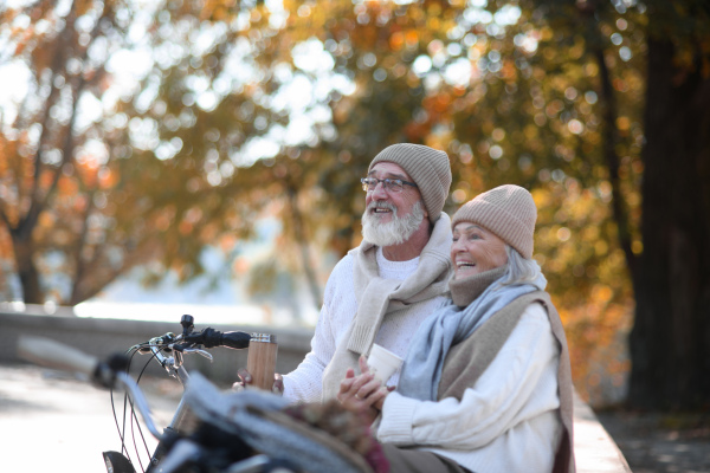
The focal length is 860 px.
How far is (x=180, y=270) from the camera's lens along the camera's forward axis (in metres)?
15.8

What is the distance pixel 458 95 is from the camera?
1113 centimetres

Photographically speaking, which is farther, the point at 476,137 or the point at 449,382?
the point at 476,137

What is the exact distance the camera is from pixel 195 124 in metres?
14.6

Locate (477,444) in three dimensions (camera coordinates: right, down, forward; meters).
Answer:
(0.39, 0.66, 2.73)

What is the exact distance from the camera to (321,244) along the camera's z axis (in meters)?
17.1

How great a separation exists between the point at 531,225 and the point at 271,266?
15571 mm

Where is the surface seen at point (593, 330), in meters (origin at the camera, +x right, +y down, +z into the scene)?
(4.90, 1.93, 17.62)

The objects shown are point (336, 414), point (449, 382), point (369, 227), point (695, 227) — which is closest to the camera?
point (336, 414)

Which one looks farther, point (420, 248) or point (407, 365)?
point (420, 248)

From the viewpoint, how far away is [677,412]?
10.1 m

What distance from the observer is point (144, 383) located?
10.6 meters

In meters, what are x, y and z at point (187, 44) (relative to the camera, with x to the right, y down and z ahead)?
(-3.07, -3.53, 15.73)

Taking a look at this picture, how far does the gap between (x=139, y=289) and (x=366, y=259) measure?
1452 cm

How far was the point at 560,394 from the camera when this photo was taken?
2.85 metres

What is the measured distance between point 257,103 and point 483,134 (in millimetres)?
5510

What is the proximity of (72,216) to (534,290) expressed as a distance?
52.1 feet

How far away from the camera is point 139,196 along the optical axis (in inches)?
578

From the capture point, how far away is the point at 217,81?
1524 cm

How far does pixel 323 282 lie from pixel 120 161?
21.6 feet

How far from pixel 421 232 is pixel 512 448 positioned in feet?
4.35

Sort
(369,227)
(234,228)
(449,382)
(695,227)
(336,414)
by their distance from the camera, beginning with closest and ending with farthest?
(336,414), (449,382), (369,227), (695,227), (234,228)
